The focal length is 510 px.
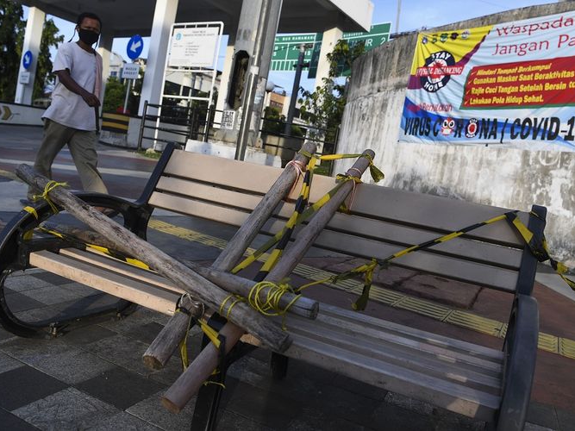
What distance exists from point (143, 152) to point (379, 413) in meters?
14.9

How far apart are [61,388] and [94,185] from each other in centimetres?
269

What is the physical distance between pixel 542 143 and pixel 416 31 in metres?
3.71

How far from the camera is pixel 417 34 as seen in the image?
927 cm

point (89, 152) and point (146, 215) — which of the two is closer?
point (146, 215)

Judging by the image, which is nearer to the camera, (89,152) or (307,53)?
(89,152)

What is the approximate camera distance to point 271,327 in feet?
5.21

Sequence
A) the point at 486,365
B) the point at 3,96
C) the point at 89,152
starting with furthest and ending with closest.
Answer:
1. the point at 3,96
2. the point at 89,152
3. the point at 486,365

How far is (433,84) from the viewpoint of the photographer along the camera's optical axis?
8.79 metres

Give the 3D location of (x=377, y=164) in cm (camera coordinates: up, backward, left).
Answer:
(106, -1057, -185)

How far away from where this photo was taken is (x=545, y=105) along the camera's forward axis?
22.5 ft

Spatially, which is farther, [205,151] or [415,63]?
[205,151]

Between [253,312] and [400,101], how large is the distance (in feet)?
28.8

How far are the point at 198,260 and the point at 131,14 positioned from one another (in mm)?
22389

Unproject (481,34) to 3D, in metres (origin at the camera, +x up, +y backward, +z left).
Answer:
(2.83, -7.93, -3.02)

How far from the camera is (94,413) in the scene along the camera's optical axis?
1.94 m

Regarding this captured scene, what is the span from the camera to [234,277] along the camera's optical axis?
1739 mm

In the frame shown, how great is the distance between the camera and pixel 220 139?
13.0m

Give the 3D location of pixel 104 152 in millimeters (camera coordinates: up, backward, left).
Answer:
(1767, -14491, 5091)

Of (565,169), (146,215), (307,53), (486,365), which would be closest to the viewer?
(486,365)

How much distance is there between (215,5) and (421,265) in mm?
20066

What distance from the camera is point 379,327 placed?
2.07 meters

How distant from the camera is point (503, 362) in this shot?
1.82 m
